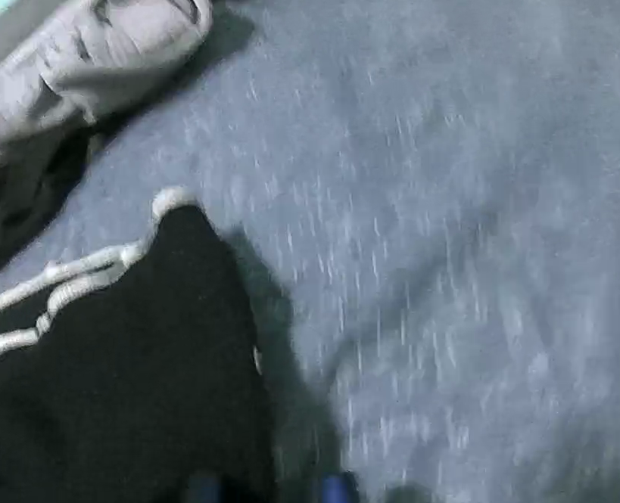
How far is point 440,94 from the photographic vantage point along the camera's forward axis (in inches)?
10.85

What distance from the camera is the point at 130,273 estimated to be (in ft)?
0.70

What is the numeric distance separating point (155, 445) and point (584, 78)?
1.019ft

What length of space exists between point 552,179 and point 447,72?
5.01 inches

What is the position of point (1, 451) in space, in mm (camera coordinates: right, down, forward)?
(-150, 89, 173)

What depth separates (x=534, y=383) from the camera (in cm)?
14.3

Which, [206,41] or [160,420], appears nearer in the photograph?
[160,420]

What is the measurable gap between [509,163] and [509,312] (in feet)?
0.29

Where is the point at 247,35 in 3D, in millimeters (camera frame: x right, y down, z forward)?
(-62, -245, 476)

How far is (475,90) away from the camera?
0.27m

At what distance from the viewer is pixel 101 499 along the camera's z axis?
0.465 ft

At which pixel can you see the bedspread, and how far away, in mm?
(577, 228), 177 mm

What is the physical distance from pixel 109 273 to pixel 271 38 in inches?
12.84

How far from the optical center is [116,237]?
0.30m

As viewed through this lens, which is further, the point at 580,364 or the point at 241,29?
the point at 241,29

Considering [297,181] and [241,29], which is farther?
[241,29]

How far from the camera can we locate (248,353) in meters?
0.17

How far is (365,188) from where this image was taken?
0.779ft
